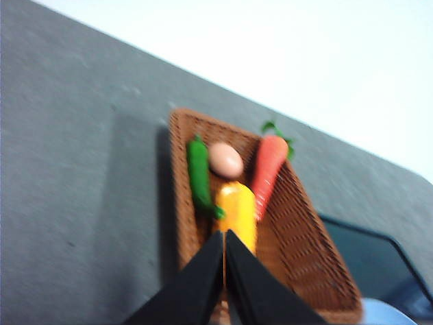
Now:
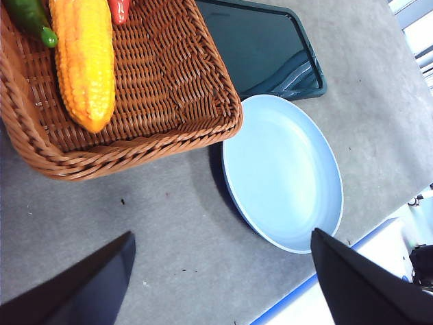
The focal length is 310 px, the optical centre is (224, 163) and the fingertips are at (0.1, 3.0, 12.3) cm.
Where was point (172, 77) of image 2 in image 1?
[292, 268]
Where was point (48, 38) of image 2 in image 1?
[221, 213]
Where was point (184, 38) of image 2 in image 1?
[307, 238]
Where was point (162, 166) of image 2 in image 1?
out of view
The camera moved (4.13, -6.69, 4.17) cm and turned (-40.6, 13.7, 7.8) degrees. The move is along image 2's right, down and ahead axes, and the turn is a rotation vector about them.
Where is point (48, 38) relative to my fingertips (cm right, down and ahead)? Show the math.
Same point in image 1: (221, 213)
Lens distortion: small
With the camera's turn undone = (221, 213) rotated by (40.6, -13.7, -7.8) degrees = (126, -23)
Parallax in x = 126 − 48 = 78 px
Pixels from centre = 126 − 224 = -98 px
Depth = (focal length × move right − pixels from centre × move ahead) ÷ parallax = (310 × 4.13 − (-98) × 4.17) ÷ 78 = (1280.3 − (-408.66)) ÷ 78 = 1688.96 ÷ 78 = 21.7 cm
Right of the camera = (x − centre x) × depth ÷ focal length = (48 − 224) × 21.7 ÷ 310 = -12.3 cm
Down from the camera = (y − centre y) × depth ÷ focal length = (38 − 163) × 21.7 ÷ 310 = -8.8 cm
Offset = (right, down, depth) − fingertips = (-12.3, -8.8, 21.7) − (0.1, 3.0, 12.3) = (-12.4, -11.8, 9.4) cm
Between the fingers? no
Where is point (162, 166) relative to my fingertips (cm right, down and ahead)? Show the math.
Same point in image 1: out of view, so can't triangulate
Depth by eye ≈ 31.1 cm
Right of the camera = (x − centre x) × depth ÷ focal length = (162 − 224) × 31.1 ÷ 310 = -6.2 cm
Down from the camera = (y − centre y) × depth ÷ focal length = (166 − 163) × 31.1 ÷ 310 = 0.3 cm
Offset = (right, down, depth) − fingertips = (-6.2, 0.3, 31.1) − (0.1, 3.0, 12.3) = (-6.3, -2.7, 18.8) cm
Between the fingers? no
